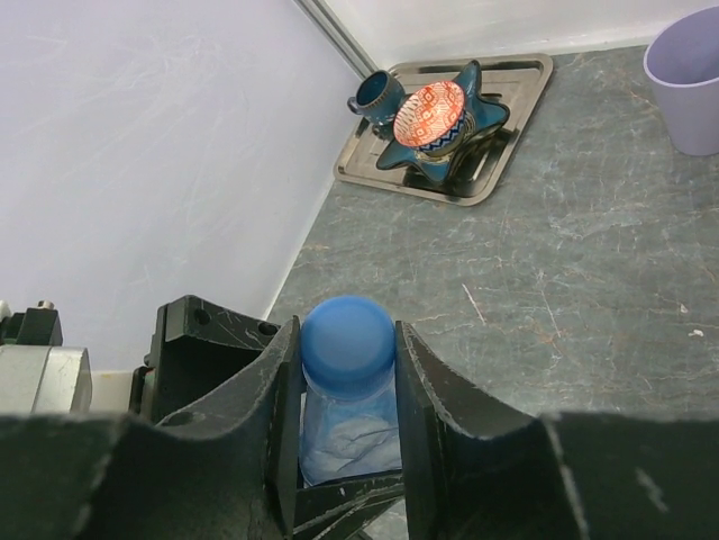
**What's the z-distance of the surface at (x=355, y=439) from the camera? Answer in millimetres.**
About 170mm from the camera.

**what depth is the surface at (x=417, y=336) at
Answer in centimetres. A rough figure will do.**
It's about 13cm away.

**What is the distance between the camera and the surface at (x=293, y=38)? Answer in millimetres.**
I'd say 797mm.

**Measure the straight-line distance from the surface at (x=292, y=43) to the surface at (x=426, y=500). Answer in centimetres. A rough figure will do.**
Roughly 86cm in a straight line.

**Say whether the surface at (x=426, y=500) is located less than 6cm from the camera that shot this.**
no

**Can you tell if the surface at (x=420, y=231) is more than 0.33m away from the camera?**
yes

